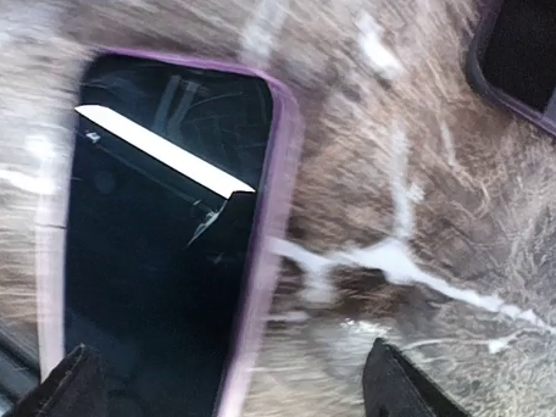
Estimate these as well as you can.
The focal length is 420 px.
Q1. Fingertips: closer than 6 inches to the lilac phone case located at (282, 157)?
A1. yep

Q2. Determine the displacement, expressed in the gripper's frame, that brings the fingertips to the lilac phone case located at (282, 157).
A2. 0.6 inches to the right, 1.2 inches up, 2.3 inches forward

